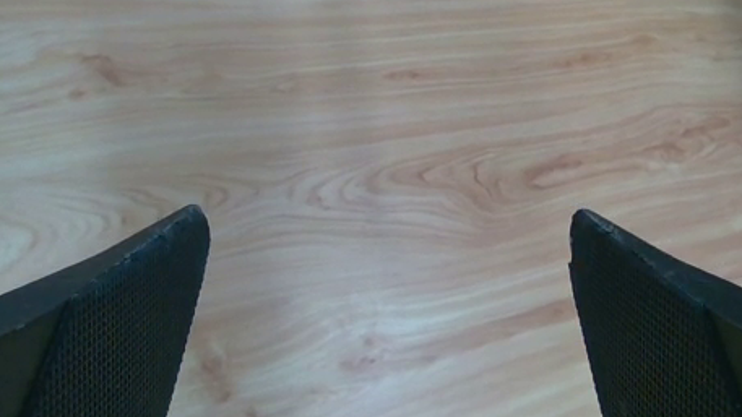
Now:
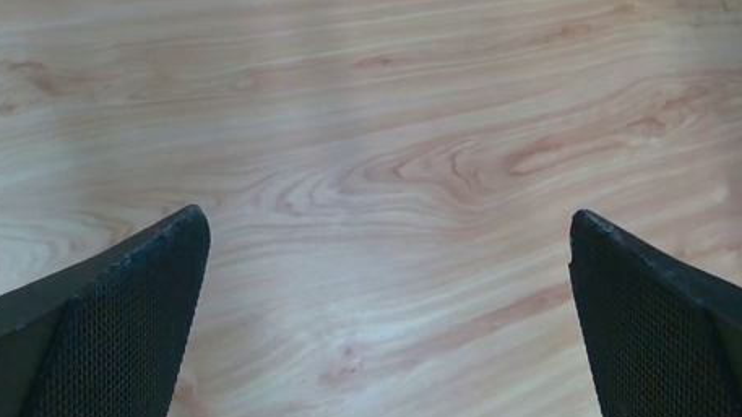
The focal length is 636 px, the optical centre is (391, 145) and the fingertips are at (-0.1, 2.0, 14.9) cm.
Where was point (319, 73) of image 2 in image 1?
[353, 82]
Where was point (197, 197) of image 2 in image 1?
[236, 185]
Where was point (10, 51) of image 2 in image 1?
[84, 45]
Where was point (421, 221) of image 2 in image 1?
[442, 224]
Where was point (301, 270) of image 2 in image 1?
[328, 260]
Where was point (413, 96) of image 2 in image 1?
[439, 108]
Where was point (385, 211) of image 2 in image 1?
[409, 212]
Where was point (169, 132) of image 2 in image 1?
[215, 125]
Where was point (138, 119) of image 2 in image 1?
[189, 111]
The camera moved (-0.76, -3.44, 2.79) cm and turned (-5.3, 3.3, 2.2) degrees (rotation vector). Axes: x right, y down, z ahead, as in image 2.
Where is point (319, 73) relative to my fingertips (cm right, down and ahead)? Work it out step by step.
Match in image 1: (353, 82)
Lens distortion: small
Without the rotation = (353, 82) rotated by (5.3, -3.3, -2.2) degrees = (312, 24)
Parallax in y = 24 - 73 = -49 px
Pixels from centre = 24 - 145 = -121 px
Depth = (focal length * move down - pixels from centre * move ahead) / parallax = (636 * (-3.44) - (-121) * 2.79) / (-49) = (-2187.84 - (-337.59)) / (-49) = -1850.25 / (-49) = 37.8 cm
Right of the camera = (x - centre x) * depth / focal length = (319 - 391) * 37.8 / 636 = -4.3 cm
Down from the camera = (y - centre y) * depth / focal length = (73 - 145) * 37.8 / 636 = -4.3 cm
Offset = (right, down, depth) - fingertips = (-4.3, -4.3, 37.8) - (-0.1, 2.0, 14.9) = (-4.2, -6.3, 22.9) cm
If I closed now, would that point be between the fingertips? no
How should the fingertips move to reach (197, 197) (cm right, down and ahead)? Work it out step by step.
Match in image 1: (236, 185)
Lens distortion: small
Without the rotation = (236, 185) rotated by (5.3, -3.3, -2.2) degrees = (197, 133)
Parallax in y = 133 - 197 = -64 px
Pixels from centre = 133 - 145 = -12 px
Depth = (focal length * move down - pixels from centre * move ahead) / parallax = (636 * (-3.44) - (-12) * 2.79) / (-64) = (-2187.84 - (-33.48)) / (-64) = -2154.36 / (-64) = 33.7 cm
Right of the camera = (x - centre x) * depth / focal length = (197 - 391) * 33.7 / 636 = -10.3 cm
Down from the camera = (y - centre y) * depth / focal length = (197 - 145) * 33.7 / 636 = 2.8 cm
Offset = (right, down, depth) - fingertips = (-10.3, 2.8, 33.7) - (-0.1, 2.0, 14.9) = (-10.2, 0.8, 18.8) cm
If I closed now, would that point be between the fingertips? no
